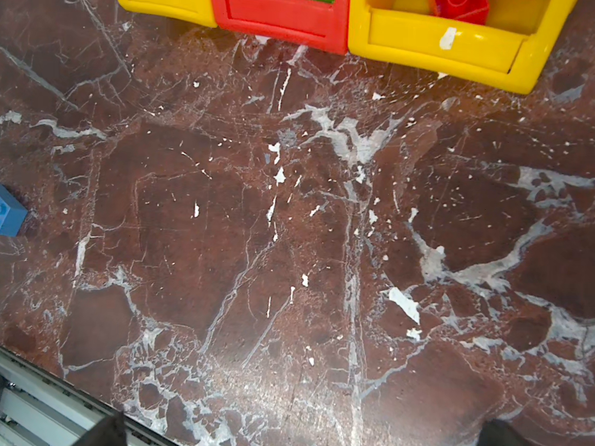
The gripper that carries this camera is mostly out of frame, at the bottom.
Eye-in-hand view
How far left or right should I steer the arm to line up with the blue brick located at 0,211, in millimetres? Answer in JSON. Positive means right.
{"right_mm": -312}

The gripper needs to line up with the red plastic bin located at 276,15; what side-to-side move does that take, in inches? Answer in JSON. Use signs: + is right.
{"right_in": -0.5}

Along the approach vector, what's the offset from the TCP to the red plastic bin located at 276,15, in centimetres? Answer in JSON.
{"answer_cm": 24.7}

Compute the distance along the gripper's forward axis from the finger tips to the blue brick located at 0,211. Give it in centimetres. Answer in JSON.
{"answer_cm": 29.1}

